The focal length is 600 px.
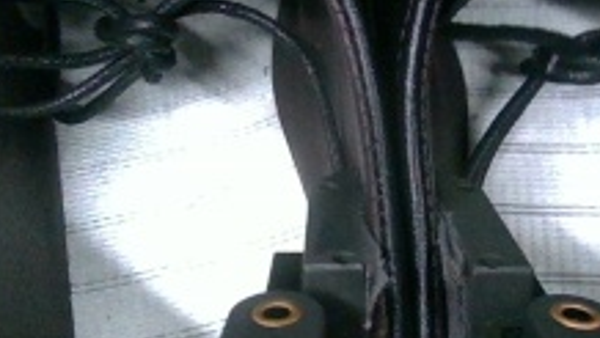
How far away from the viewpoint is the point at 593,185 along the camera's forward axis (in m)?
0.157

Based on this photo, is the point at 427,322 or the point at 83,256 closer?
the point at 427,322

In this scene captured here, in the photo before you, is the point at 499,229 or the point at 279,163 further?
the point at 279,163

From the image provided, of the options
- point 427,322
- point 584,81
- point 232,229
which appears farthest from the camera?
point 232,229

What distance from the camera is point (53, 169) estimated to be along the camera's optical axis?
186mm

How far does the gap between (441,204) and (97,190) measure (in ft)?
0.426

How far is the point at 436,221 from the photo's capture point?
0.087m

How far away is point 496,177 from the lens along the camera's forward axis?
0.162 meters

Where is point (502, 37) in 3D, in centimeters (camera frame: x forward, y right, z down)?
(16.2, 5.5, -3.6)

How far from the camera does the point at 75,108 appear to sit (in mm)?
187

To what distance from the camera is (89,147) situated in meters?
0.192

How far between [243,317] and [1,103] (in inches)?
4.61

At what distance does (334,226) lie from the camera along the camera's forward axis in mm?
85

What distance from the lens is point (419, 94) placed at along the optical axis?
3.51 inches

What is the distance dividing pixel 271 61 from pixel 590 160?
9.7 cm

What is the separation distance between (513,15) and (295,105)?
0.068m

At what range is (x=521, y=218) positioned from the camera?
0.157m

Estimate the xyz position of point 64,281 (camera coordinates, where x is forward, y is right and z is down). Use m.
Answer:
(0.179, -0.069, 0.033)

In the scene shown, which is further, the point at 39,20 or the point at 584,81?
the point at 39,20

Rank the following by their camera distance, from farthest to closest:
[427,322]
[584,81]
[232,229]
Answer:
[232,229]
[584,81]
[427,322]

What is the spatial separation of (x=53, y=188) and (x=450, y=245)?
5.49 inches

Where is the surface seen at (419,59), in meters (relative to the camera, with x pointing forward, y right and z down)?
(0.089, 0.018, -0.016)

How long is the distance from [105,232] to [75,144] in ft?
0.101
